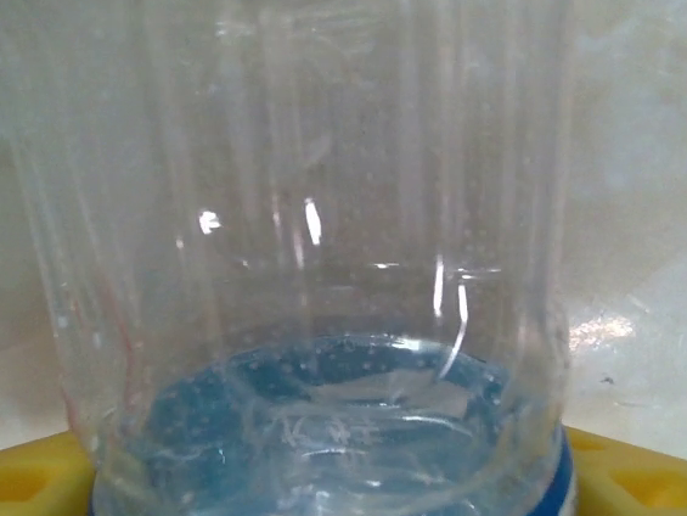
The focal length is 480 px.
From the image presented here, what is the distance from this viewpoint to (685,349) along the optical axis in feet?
0.329

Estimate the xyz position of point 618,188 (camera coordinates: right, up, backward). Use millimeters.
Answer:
(52, 13, -92)

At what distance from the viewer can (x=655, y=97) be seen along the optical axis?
0.288 feet

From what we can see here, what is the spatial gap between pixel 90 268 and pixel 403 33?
7.6cm

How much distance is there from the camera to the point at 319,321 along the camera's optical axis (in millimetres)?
98

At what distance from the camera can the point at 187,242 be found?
3.74 inches

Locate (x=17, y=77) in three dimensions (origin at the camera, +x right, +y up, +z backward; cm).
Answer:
(-6.0, 3.3, -8.7)

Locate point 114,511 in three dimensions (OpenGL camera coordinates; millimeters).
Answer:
(-30, -33, -61)

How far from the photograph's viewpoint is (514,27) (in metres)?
0.086

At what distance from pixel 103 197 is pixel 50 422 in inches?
2.12

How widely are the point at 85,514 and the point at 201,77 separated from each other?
72 mm

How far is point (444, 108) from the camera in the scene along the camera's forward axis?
0.089 m

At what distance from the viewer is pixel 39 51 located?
86 millimetres

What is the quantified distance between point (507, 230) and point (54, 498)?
0.085m

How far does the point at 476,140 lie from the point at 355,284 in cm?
3.6

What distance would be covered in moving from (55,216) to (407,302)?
72mm

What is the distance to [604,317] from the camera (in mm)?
99

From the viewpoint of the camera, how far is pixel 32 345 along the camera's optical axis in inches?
3.93
